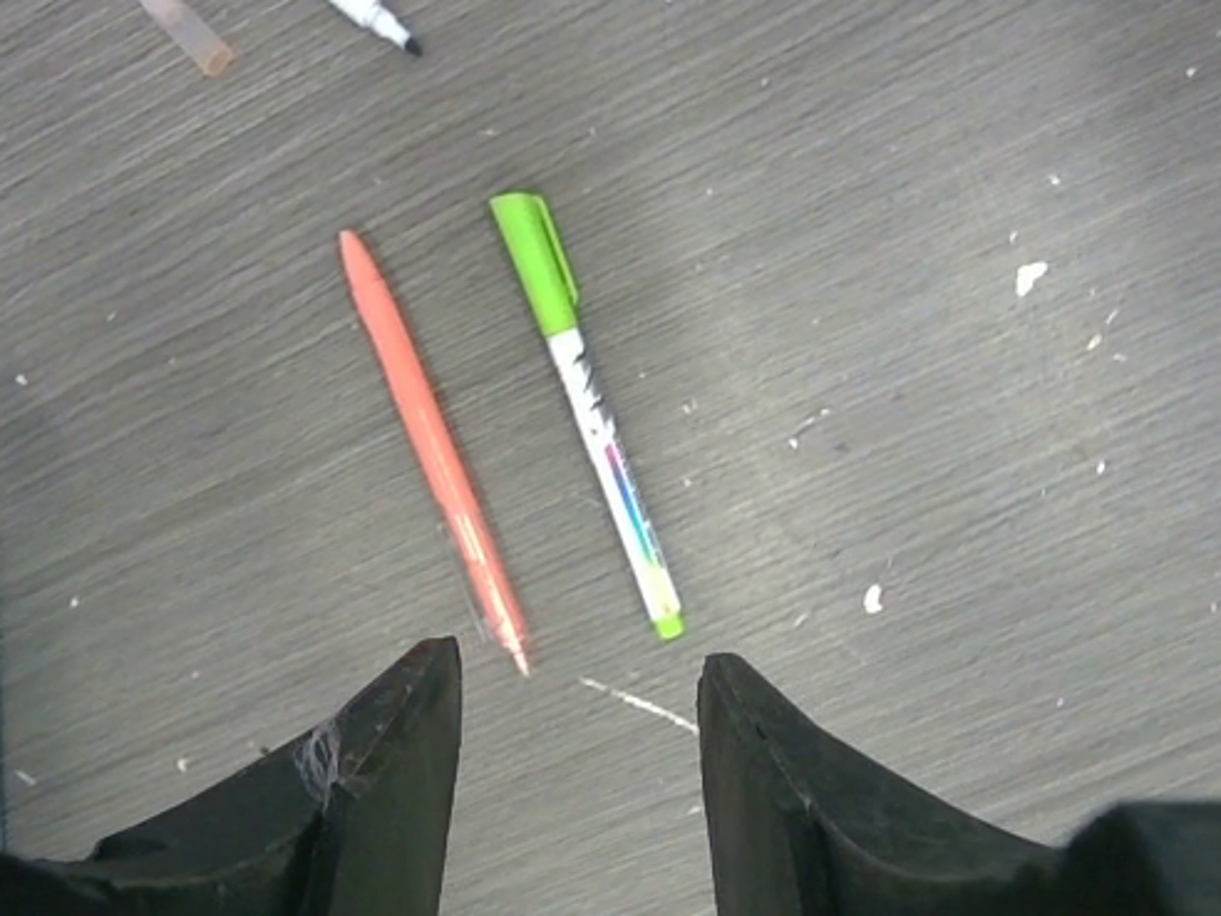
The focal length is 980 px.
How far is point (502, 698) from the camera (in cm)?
32.2
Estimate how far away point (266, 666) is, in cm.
32.1
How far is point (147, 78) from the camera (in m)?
0.277
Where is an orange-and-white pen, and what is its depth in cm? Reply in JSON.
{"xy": [375, 304], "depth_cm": 28.2}
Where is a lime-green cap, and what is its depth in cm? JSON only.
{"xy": [524, 222], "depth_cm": 27.5}
